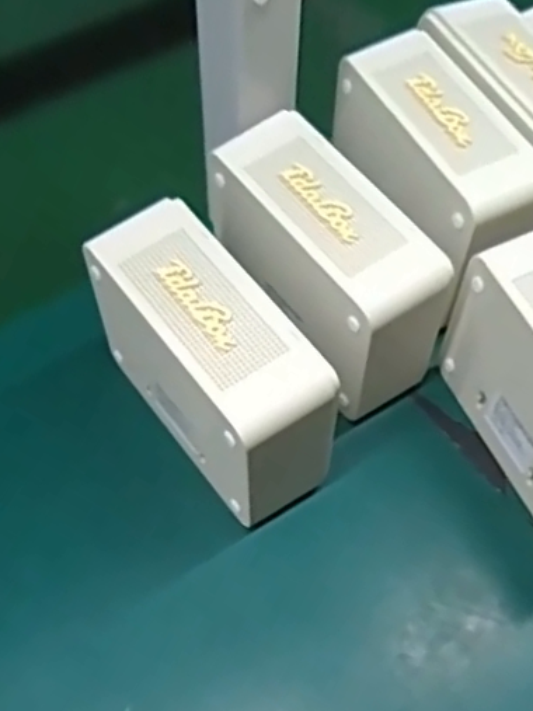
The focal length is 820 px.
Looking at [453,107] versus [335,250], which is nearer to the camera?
[335,250]

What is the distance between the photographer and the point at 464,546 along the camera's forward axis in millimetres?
429

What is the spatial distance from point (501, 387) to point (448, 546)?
0.09 metres

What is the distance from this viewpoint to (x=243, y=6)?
0.41 metres

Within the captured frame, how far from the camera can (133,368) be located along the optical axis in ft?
1.49

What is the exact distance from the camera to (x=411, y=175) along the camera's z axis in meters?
0.46

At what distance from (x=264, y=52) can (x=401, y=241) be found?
117 mm

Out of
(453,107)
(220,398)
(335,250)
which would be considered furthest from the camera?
(453,107)

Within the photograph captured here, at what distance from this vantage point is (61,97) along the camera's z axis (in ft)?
2.16

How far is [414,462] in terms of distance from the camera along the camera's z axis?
45.5cm

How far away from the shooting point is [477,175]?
44.1 cm

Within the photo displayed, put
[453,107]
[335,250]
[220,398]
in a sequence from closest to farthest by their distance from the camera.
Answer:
[220,398], [335,250], [453,107]

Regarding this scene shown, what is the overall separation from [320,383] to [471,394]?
0.13 m

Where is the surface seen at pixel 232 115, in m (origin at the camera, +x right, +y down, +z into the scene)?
(-0.018, -0.123, 0.457)

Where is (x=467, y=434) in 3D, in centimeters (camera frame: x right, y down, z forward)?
(11.6, 4.6, 47.0)

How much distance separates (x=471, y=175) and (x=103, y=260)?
19.3 centimetres

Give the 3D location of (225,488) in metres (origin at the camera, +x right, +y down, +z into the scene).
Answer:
(-0.021, 0.070, 0.422)

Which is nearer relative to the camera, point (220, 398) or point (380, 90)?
point (220, 398)

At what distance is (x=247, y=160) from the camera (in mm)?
441

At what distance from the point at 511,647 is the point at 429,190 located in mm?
242

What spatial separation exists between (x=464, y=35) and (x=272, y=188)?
16.4 centimetres

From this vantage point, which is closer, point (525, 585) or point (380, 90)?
point (525, 585)

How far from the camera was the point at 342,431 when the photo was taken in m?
0.46
